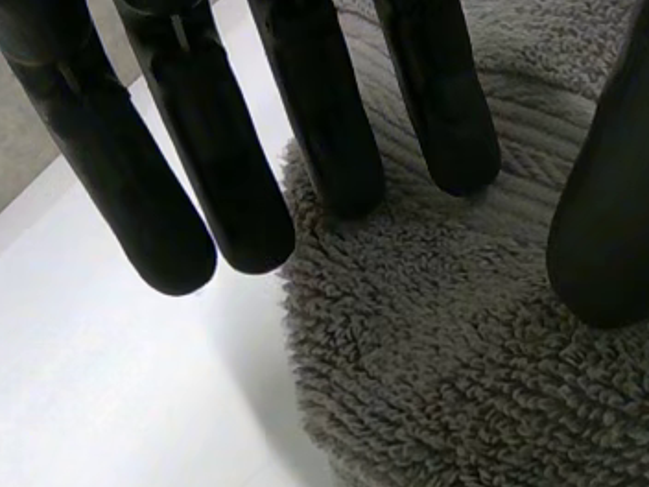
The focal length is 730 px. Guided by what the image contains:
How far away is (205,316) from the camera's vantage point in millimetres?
247

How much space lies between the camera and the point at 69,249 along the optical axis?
39.9 cm

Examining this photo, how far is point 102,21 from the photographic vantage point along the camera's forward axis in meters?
0.62

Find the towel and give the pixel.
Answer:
(603, 471)

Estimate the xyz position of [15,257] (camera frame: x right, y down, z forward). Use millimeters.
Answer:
(-190, 9, 464)

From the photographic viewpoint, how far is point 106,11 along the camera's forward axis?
0.62 meters

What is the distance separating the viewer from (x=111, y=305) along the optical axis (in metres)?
0.31

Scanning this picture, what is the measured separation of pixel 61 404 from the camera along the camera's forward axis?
0.28 meters

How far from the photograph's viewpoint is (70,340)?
319 mm

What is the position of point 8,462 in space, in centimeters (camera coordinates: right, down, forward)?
(-12.1, 8.4, 28.1)

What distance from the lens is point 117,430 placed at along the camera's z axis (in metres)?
0.24
